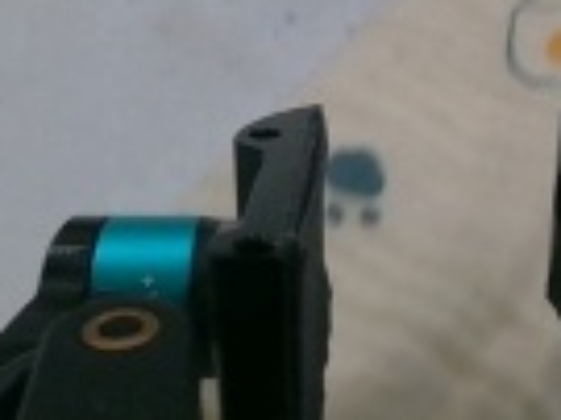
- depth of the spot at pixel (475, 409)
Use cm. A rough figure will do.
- Depth: 13 cm.
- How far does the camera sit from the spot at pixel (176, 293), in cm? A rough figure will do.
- Maybe 8 cm.
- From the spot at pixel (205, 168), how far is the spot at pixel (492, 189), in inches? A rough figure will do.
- 2 in
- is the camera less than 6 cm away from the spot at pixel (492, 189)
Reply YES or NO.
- NO
